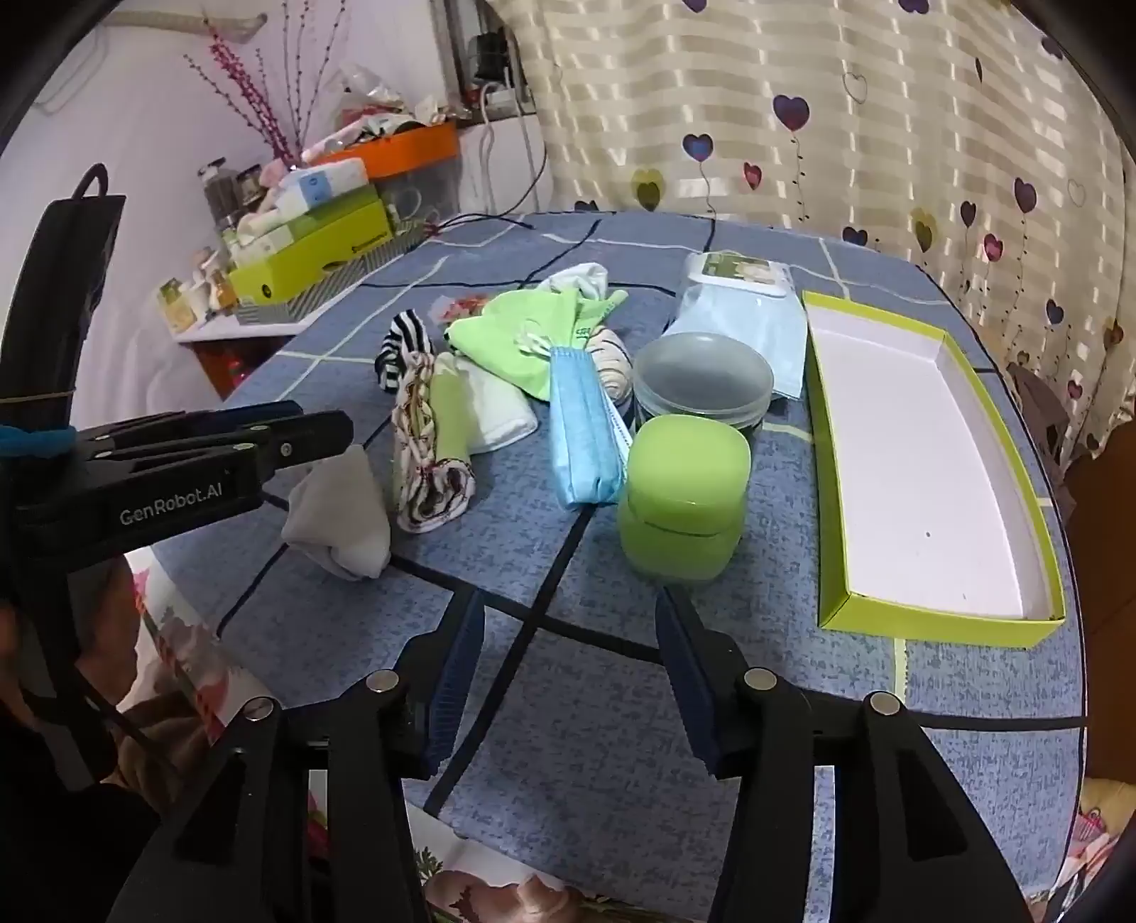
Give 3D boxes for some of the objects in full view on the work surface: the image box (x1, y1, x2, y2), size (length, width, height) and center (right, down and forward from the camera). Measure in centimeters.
1. green plastic jar: [617, 414, 750, 581]; [4.9, 4.8, 5.8]; [4.8, 2.1, 18.0] cm

